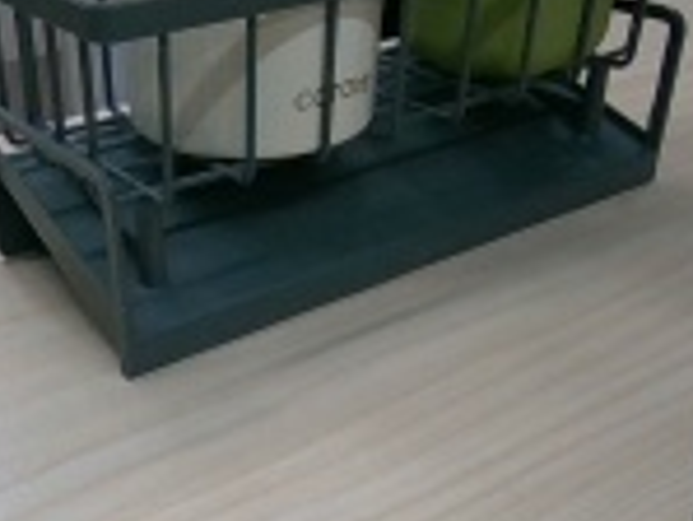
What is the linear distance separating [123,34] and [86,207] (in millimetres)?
82

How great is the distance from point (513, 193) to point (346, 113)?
0.279 feet

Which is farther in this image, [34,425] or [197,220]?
[197,220]

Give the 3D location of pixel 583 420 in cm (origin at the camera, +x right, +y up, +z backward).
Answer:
(5.9, -4.2, -27.5)

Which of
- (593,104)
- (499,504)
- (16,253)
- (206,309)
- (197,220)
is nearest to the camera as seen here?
(499,504)

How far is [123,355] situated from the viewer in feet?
0.912

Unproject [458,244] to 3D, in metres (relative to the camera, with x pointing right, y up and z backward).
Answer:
(0.035, 0.005, -0.352)

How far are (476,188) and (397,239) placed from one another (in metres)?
0.044

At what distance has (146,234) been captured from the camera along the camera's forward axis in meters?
0.288

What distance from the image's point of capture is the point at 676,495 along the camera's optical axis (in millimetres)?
251

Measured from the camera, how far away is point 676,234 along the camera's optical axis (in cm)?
37.4

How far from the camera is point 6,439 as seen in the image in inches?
9.85

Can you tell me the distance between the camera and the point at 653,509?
0.805 ft

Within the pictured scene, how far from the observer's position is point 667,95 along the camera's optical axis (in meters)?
0.404

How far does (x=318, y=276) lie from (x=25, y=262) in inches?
4.13

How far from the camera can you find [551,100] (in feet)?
1.337

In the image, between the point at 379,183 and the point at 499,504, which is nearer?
the point at 499,504

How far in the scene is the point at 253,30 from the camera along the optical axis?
0.883 feet

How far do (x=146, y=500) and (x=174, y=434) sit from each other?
0.026 m

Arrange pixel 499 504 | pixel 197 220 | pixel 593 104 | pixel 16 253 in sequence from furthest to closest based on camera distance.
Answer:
pixel 593 104 → pixel 16 253 → pixel 197 220 → pixel 499 504

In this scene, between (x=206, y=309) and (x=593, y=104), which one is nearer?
(x=206, y=309)

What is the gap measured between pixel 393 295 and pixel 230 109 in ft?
0.268

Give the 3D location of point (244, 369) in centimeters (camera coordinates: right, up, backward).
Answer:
(-3.0, -3.1, -28.6)
